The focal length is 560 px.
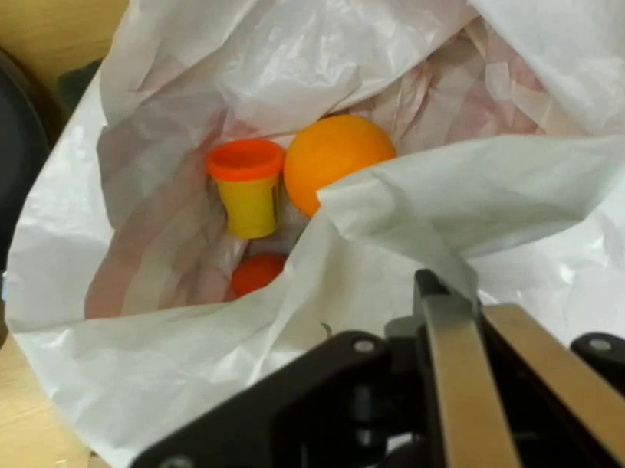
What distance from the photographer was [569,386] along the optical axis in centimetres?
9.7

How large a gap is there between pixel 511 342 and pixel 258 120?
0.880 ft

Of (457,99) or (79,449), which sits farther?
(79,449)

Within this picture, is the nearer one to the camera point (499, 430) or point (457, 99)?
point (499, 430)

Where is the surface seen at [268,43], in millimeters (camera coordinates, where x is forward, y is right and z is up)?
(330, -26, 112)

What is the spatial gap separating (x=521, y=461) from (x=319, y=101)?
0.293 meters

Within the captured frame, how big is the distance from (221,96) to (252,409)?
0.899 ft

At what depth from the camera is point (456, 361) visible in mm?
108

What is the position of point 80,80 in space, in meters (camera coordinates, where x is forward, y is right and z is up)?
(0.361, -0.145, 0.097)

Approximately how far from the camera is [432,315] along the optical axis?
0.440 feet

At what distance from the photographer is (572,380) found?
99 mm

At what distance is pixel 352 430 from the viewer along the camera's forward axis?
12.1 centimetres

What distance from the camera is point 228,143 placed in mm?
364

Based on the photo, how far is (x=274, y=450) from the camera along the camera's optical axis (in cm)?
9.0

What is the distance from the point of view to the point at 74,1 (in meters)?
0.352

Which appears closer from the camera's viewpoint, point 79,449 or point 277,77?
point 277,77

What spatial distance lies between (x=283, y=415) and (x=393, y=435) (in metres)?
0.040

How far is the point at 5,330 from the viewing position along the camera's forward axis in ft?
1.325

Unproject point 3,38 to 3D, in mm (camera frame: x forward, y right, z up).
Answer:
(357, -190, 121)

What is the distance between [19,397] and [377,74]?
37.9 cm

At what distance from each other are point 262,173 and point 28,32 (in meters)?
0.170

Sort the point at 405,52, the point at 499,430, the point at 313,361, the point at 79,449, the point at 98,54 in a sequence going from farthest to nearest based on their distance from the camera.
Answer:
the point at 79,449, the point at 98,54, the point at 405,52, the point at 313,361, the point at 499,430

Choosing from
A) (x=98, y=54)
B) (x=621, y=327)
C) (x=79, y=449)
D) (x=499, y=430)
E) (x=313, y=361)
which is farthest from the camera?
(x=79, y=449)
